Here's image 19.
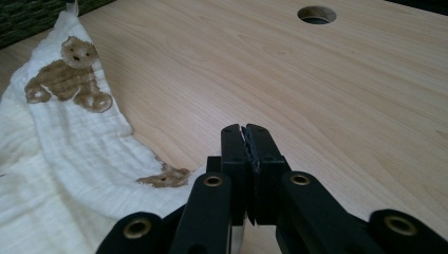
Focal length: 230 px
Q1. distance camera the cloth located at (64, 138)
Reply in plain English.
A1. The camera is 0.182 m from the cloth located at (64, 138).

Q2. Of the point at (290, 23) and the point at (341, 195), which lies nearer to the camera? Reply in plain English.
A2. Pretty sure it's the point at (341, 195).

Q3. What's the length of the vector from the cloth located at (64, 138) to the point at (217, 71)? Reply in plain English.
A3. 0.153 m

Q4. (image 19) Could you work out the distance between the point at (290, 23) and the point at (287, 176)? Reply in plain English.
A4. Straight line: 0.276 m.

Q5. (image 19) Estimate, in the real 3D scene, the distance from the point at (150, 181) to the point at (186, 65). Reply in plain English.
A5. My estimate is 0.141 m.

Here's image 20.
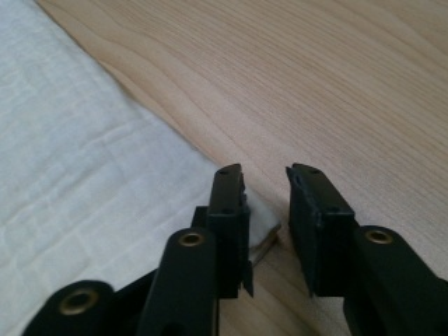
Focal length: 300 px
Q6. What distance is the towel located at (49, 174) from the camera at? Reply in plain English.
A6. 0.133 m or so.

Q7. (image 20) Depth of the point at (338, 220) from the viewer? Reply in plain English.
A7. That's 0.070 m.

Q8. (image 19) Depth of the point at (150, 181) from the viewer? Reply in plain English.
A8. It's 0.161 m away.

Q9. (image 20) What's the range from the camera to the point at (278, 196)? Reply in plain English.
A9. The depth is 0.116 m.

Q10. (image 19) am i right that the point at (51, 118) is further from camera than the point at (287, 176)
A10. yes

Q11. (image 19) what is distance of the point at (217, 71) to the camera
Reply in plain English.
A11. Approximately 0.245 m.

